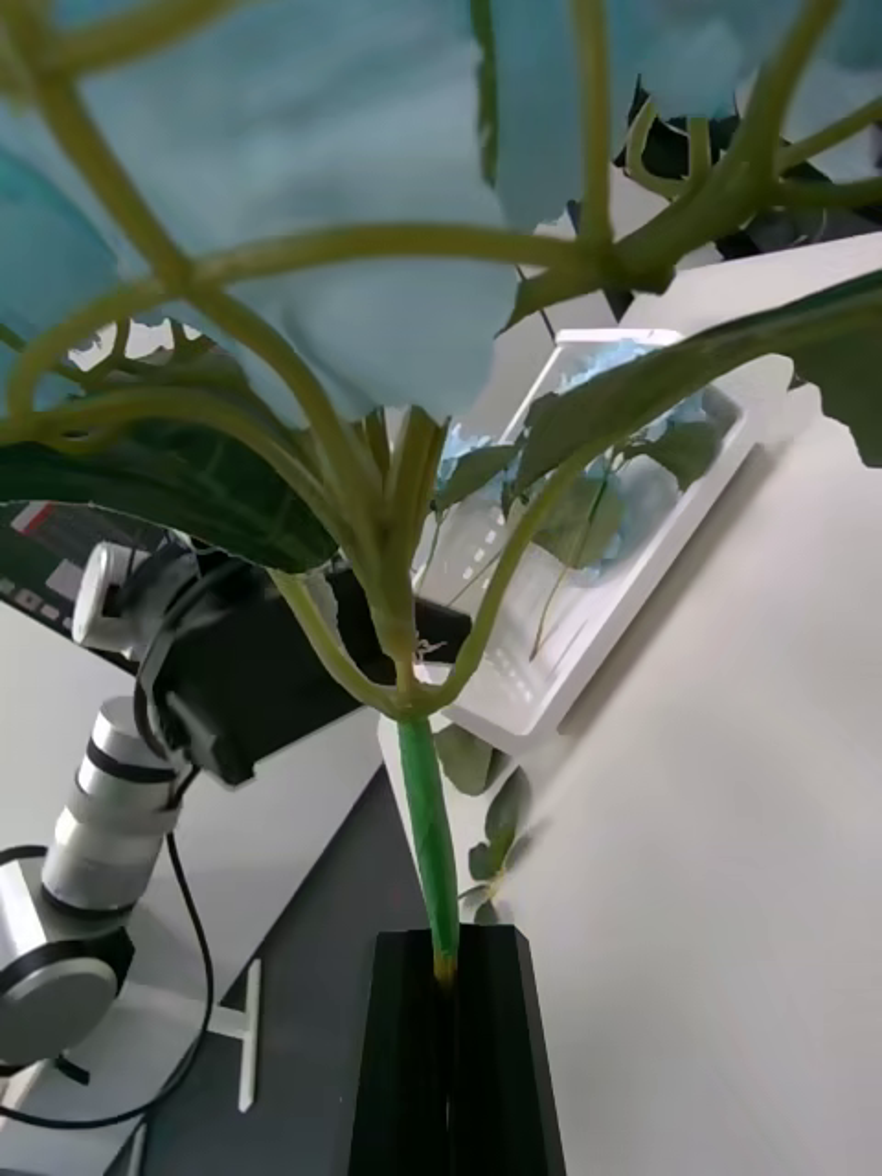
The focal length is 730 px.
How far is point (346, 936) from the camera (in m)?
2.28
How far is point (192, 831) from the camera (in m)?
2.48
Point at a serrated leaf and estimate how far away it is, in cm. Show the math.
Position in the image: (587, 520)
Edge pixels: (559, 559), (610, 485)
Apparent size = √((610 − 559)² + (559 − 485)²) = 90 px
Physical size ≈ 9.0 cm
Depth = focal length × physical size ÷ apparent size = 730 × 9.0 ÷ 90 = 73.0 cm
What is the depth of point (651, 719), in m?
0.56
